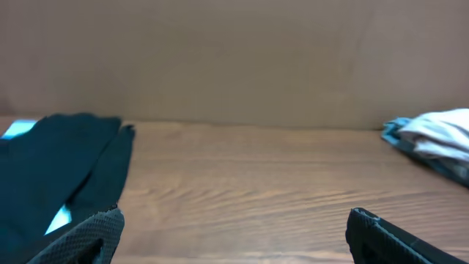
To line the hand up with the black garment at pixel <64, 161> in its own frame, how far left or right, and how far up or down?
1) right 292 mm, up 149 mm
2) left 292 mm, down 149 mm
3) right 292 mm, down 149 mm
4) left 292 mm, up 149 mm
2)
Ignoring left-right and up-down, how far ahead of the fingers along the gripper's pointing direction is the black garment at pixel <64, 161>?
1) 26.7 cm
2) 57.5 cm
1)
